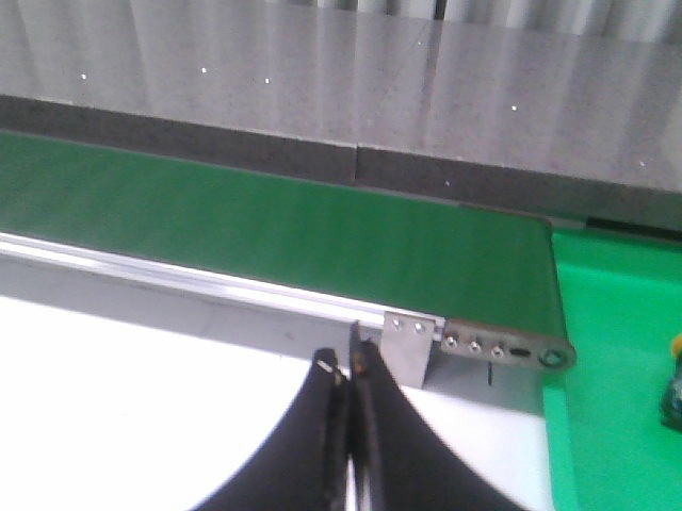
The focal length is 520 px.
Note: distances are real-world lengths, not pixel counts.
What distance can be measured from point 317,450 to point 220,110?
522mm

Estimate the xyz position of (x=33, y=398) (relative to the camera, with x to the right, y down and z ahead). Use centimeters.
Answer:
(-20.5, 10.5, 35.7)

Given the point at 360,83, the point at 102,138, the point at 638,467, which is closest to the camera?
the point at 638,467

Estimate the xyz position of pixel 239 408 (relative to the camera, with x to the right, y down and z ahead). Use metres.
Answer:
(-0.067, 0.113, 0.361)

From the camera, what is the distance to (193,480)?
31.7 centimetres

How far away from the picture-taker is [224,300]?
382mm

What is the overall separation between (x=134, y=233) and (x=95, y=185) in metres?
0.086

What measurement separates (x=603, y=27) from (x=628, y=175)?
63.4cm

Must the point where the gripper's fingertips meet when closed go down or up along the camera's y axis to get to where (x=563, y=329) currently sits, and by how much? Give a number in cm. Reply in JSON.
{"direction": "down", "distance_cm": 2.3}

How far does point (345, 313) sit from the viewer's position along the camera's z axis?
1.162 feet

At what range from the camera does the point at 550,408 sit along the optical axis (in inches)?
13.31

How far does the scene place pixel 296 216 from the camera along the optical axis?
0.430 meters

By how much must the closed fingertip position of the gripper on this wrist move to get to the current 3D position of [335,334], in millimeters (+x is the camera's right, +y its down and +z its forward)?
(-5, 42, 304)

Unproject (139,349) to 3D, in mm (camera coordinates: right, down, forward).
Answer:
(-149, 80, 398)

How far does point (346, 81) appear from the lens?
0.657 m

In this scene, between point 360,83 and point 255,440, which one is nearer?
point 255,440

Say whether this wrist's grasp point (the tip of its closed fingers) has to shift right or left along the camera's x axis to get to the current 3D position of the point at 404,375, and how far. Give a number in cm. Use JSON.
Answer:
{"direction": "right", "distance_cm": 4.5}

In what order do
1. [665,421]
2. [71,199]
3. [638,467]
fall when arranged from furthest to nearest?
[71,199], [665,421], [638,467]

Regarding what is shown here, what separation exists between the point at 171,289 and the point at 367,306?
0.145 m

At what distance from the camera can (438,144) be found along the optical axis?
512mm

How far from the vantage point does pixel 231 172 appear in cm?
48.1

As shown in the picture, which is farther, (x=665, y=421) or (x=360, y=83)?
(x=360, y=83)

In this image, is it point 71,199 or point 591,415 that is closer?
point 591,415

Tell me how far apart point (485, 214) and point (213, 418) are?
0.883 ft

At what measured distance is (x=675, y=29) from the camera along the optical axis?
95.2 centimetres

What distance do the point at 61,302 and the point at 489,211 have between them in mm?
366

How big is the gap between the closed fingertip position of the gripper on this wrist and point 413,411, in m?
0.033
